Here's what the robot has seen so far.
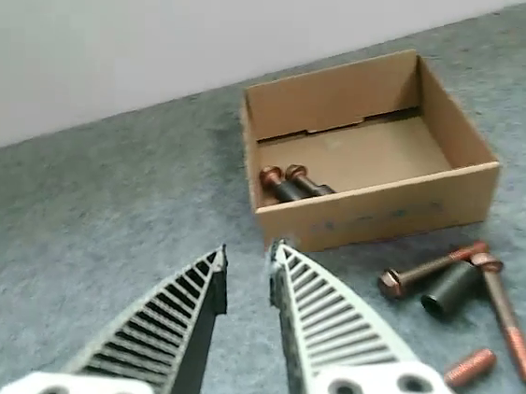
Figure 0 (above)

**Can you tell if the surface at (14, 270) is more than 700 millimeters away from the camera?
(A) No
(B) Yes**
A

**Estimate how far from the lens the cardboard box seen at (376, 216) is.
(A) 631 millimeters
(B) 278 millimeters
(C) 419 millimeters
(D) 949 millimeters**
B

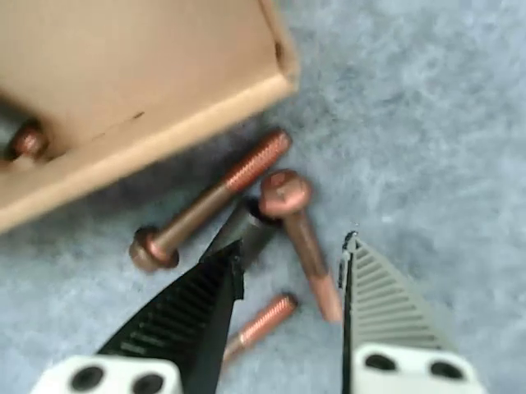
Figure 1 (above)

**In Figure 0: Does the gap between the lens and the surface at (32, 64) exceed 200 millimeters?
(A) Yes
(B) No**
A

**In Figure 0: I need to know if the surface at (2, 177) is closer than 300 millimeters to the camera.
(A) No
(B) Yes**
A

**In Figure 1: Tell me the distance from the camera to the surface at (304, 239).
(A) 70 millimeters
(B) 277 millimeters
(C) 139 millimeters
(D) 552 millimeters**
C

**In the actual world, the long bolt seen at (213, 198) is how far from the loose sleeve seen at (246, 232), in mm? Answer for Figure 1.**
17 millimeters

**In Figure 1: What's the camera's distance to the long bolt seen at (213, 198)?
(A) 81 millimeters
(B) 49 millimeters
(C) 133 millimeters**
C

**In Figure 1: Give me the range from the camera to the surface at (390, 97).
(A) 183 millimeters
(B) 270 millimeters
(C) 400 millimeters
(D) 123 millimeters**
D

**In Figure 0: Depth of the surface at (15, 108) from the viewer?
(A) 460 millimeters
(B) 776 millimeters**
A

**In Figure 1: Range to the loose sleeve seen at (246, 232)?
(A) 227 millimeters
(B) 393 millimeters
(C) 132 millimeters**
C

